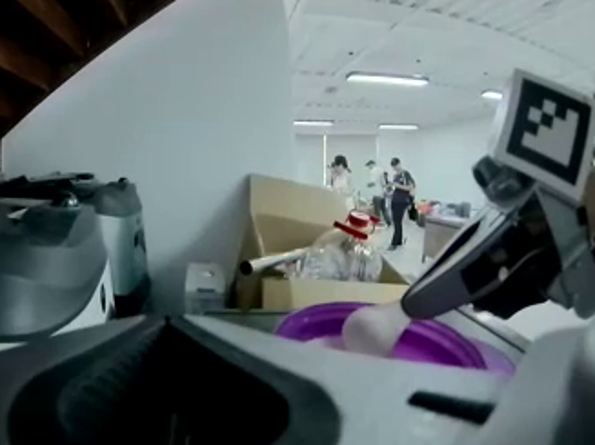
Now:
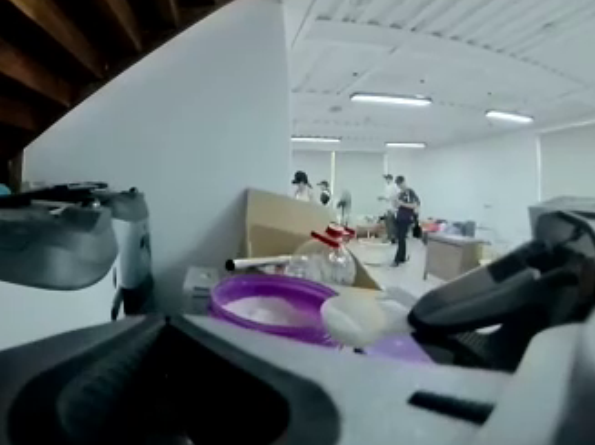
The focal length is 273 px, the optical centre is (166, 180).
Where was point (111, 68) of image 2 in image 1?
[94, 44]
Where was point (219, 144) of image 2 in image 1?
[217, 126]
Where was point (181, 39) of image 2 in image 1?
[170, 11]
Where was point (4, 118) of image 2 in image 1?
out of view
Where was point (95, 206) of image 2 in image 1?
[71, 204]
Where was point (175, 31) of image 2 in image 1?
[164, 2]
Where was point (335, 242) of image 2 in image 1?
[361, 232]
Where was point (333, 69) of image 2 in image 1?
[329, 49]
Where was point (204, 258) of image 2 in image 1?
[205, 253]
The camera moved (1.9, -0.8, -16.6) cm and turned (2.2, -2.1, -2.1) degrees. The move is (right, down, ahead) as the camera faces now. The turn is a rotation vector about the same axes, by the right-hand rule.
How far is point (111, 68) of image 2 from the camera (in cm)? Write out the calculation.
Match in image 1: (94, 44)
Lens distortion: too large to triangulate
Depth by eye ≈ 157.7 cm
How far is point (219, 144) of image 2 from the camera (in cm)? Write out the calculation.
Match in image 1: (217, 126)
Lens distortion: small
Without the rotation = (217, 126) rotated by (-2.2, 2.1, 2.1) degrees = (229, 139)
Parallax in x = 229 - 219 = 10 px
Pixels from centre = 229 - 166 = 63 px
Depth = (focal length × move right - pixels from centre × move ahead) / parallax = (273 × 1.9 - 63 × (-16.6)) / 10 = (518.7 - (-1045.8)) / 10 = 1564.5 / 10 = 156.4 cm
